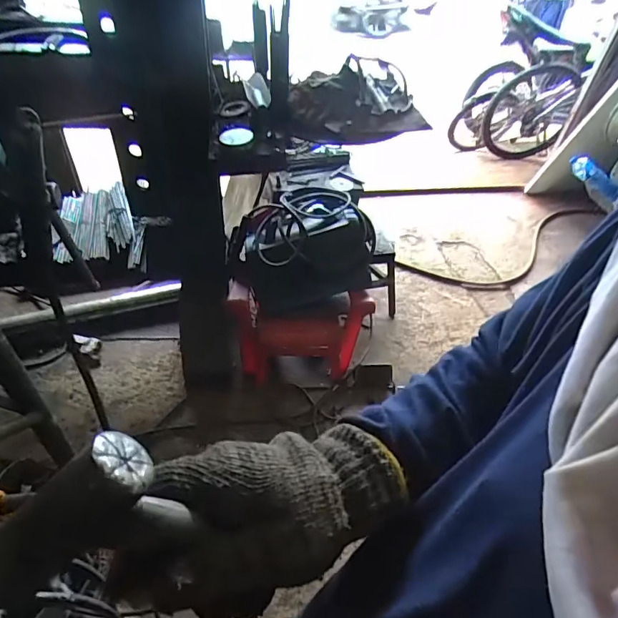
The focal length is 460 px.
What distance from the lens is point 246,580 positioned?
224 millimetres

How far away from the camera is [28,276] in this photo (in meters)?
1.491

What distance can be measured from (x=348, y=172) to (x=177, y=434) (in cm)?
104.3

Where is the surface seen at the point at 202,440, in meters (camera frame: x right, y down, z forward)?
(-0.337, 0.417, 1.465)

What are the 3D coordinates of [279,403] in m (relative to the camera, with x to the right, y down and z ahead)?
(-0.099, 0.313, 1.536)

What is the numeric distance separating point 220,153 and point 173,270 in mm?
595

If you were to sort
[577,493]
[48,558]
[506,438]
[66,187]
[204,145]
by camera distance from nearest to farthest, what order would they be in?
[577,493], [48,558], [506,438], [204,145], [66,187]

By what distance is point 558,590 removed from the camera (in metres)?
0.130

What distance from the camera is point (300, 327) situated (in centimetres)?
147.8

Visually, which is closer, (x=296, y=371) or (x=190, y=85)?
(x=190, y=85)

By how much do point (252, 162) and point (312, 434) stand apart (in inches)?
32.63

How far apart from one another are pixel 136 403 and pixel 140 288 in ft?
1.421

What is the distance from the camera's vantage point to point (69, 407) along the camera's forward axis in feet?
4.806

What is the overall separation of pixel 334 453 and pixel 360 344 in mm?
1490

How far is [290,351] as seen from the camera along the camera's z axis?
151.0 centimetres

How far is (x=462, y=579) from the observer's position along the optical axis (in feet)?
0.690

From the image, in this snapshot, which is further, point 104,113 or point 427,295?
point 427,295

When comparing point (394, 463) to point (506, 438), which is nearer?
point (506, 438)

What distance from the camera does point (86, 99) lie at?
107.6 centimetres

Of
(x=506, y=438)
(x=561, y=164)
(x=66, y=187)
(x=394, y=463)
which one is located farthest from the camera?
(x=561, y=164)

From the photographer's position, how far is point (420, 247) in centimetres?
220.1

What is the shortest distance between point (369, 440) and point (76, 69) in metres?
1.097

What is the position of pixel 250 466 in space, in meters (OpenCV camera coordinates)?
(-0.032, 0.085, 0.250)
